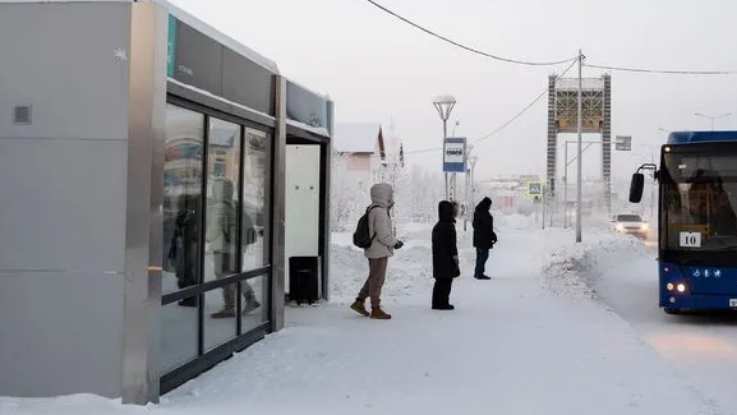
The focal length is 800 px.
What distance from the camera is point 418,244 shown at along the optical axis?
96.9ft

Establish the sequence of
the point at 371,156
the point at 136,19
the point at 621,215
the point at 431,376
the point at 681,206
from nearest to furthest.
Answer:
the point at 136,19 < the point at 431,376 < the point at 681,206 < the point at 621,215 < the point at 371,156

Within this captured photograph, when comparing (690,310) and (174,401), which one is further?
(690,310)

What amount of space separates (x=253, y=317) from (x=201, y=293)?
1.96 m

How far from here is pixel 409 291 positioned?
15837 mm

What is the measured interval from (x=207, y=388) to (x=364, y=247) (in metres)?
4.53

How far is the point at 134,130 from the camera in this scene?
624 centimetres

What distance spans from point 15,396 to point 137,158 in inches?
82.2

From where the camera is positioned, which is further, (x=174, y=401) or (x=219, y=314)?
(x=219, y=314)

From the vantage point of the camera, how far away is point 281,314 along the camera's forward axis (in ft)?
33.8

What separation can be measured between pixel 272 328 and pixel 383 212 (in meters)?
2.36

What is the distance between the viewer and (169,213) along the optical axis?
6875 millimetres

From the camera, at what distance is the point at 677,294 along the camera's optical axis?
11692mm

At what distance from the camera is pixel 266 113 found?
941cm

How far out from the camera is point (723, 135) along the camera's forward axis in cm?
1265

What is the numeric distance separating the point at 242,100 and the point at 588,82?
53997 mm

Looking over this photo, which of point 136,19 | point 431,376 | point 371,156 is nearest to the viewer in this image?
point 136,19

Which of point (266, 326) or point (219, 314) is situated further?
point (266, 326)

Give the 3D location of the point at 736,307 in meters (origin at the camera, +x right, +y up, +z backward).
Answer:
(5.31, -1.44, -11.39)

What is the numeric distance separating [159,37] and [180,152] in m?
1.11

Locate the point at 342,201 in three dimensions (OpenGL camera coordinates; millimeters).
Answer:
(-1668, 423, -52304)

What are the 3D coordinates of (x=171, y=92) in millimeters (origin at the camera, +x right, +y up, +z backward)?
(-1619, 948, -6611)

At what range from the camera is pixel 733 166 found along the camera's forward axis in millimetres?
11635
